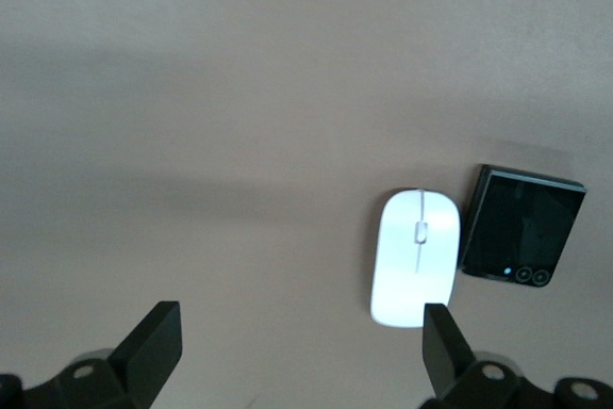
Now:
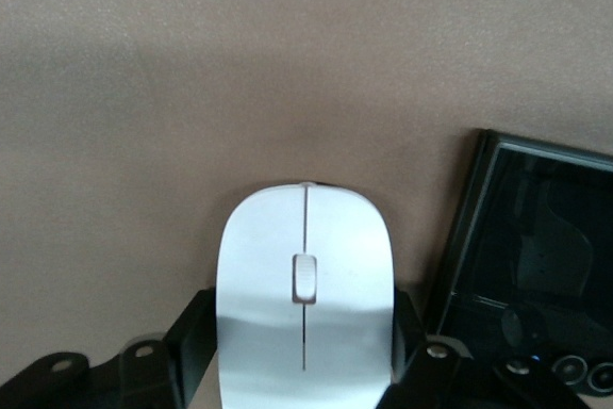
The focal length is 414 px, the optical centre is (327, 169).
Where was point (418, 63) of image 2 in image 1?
[454, 136]
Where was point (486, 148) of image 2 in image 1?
[485, 173]
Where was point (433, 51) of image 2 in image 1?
[461, 131]
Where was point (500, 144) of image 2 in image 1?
[492, 172]
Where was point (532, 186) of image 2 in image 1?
[505, 190]
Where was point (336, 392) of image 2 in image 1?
[419, 284]
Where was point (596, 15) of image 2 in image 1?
[533, 114]
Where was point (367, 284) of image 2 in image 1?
[433, 235]
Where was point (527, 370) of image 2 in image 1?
on the gripper
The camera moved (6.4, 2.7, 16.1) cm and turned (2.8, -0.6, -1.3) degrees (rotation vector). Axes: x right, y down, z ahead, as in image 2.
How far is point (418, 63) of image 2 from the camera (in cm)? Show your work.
In image 1: (454, 136)
Lens distortion: small
Without the rotation = (454, 136) rotated by (-2.8, 0.6, 1.3) degrees = (459, 159)
Shift in y = 159 − 63 = 96 px
Pixels from centre = 159 − 169 = -10 px
Depth = (focal length × move down − pixels from centre × move ahead) / shift = (414 × 2.7 − (-10) × 16.1) / 96 = (1117.8 − (-161)) / 96 = 1278.8 / 96 = 13.3 cm
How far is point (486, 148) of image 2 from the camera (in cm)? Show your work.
In image 1: (485, 173)
Lens distortion: small
Without the rotation = (485, 173) rotated by (-2.8, 0.6, 1.3) degrees = (490, 197)
Shift in y = 197 − 148 = 49 px
Pixels from centre = 197 − 169 = 28 px
Depth = (focal length × move down − pixels from centre × move ahead) / shift = (414 × 2.7 − 28 × 16.1) / 49 = (1117.8 − 450.8) / 49 = 667 / 49 = 13.6 cm
